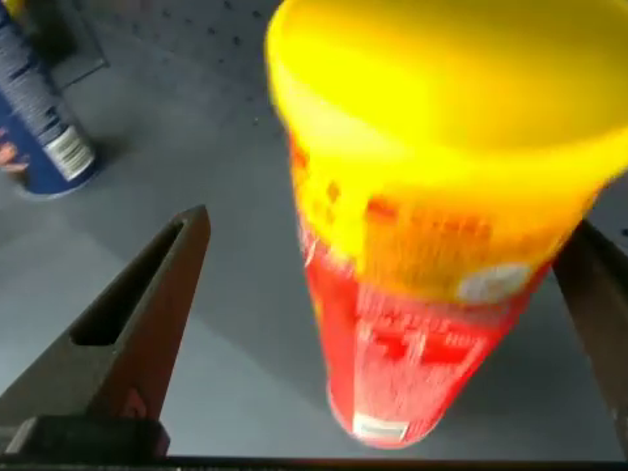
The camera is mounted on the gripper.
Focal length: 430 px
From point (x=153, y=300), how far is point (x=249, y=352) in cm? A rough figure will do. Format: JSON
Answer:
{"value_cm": 18}
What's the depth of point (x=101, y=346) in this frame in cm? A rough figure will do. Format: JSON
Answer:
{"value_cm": 8}
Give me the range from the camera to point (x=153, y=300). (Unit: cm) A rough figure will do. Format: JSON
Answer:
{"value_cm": 9}
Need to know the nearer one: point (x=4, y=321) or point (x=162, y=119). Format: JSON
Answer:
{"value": "point (x=4, y=321)"}
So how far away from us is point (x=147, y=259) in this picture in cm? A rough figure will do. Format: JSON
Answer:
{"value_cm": 10}
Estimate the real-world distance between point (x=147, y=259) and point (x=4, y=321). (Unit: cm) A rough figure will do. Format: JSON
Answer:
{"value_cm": 24}
